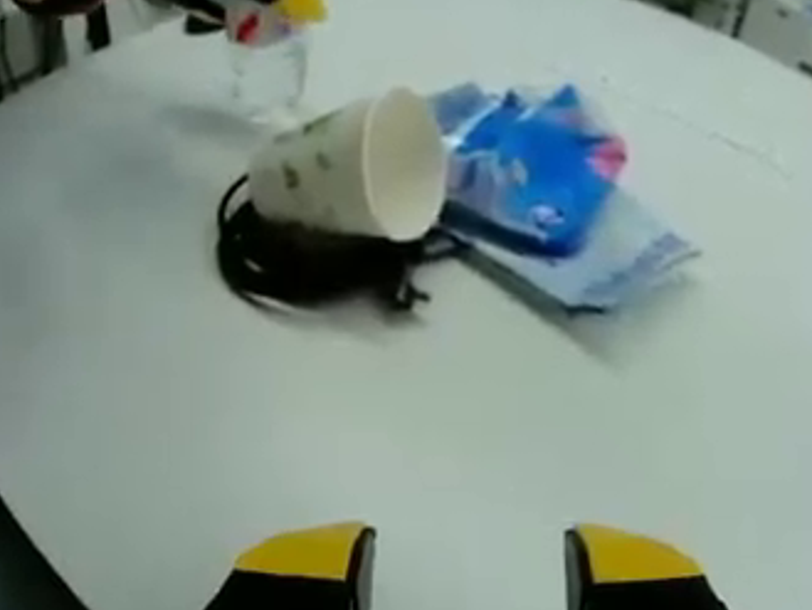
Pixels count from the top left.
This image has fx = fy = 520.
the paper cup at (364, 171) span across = 57 mm
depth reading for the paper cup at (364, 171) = 210 mm
